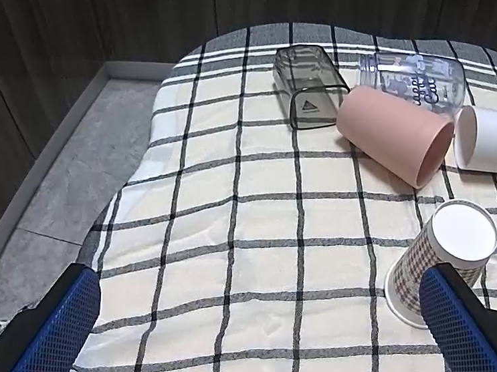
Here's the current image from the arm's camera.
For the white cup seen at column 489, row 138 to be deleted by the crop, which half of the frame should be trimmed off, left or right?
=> right
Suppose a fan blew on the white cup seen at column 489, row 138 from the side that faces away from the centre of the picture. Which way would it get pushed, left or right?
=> left
